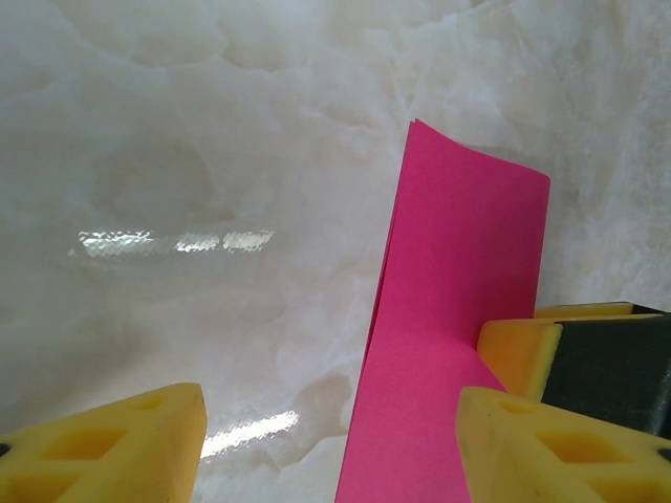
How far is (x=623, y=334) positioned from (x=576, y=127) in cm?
17.8

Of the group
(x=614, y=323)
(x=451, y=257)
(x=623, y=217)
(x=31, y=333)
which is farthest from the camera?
(x=623, y=217)

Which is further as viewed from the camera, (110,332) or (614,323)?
(614,323)

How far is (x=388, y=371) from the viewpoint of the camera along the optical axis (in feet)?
0.54

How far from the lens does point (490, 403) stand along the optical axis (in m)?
0.08

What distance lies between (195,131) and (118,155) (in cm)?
2.1

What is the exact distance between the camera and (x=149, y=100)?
102 millimetres

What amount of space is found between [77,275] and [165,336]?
27 mm

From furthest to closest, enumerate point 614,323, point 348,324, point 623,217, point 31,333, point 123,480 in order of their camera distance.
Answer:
point 623,217 > point 348,324 > point 614,323 > point 31,333 > point 123,480

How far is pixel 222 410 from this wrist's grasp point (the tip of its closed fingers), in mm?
45

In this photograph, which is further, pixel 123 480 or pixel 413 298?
pixel 413 298

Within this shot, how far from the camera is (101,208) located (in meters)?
0.10

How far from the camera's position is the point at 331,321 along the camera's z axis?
14.5cm

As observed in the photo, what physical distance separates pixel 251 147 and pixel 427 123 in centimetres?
8.0

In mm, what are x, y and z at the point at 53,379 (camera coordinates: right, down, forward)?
(-64, 29, 95)

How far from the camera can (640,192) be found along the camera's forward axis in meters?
0.34

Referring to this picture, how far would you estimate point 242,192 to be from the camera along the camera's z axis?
0.12 meters

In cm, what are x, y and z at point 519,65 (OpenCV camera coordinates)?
(9.6, -9.5, 20.5)

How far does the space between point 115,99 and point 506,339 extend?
0.467ft

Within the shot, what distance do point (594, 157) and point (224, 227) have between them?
26.6 cm

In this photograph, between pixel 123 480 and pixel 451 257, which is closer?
pixel 123 480

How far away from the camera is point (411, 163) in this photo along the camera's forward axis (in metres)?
0.16

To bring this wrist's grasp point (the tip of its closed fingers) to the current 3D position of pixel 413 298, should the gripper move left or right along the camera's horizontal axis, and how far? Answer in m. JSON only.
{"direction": "right", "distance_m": 0.034}

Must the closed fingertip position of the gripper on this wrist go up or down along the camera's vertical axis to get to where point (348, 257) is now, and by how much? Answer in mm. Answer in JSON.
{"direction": "up", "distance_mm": 33}

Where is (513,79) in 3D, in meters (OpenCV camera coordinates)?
(0.091, -0.087, 0.203)

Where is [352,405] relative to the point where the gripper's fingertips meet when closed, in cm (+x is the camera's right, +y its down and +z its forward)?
(0.8, 2.2, 6.1)

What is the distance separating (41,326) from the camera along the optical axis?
9.3cm
